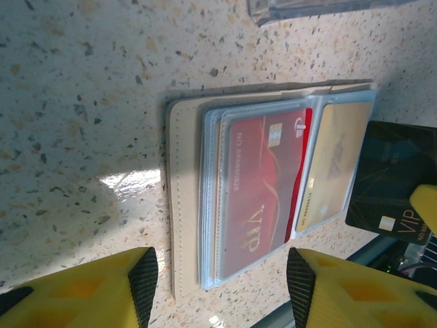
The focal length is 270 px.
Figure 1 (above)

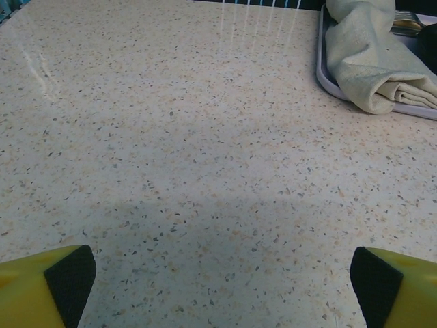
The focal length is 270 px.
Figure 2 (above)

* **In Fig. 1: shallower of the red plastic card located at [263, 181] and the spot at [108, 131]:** The spot at [108, 131].
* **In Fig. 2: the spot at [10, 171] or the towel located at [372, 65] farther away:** The towel located at [372, 65].
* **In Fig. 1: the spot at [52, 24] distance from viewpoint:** 2.7in.
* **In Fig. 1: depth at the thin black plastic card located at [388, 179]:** 7.4in.
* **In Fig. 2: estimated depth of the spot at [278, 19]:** 14.6in.
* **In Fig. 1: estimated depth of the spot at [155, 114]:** 3.8in.
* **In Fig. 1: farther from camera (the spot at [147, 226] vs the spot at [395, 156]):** The spot at [395, 156].
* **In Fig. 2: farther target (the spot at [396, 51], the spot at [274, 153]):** The spot at [396, 51].
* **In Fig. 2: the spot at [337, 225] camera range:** 7.1in.
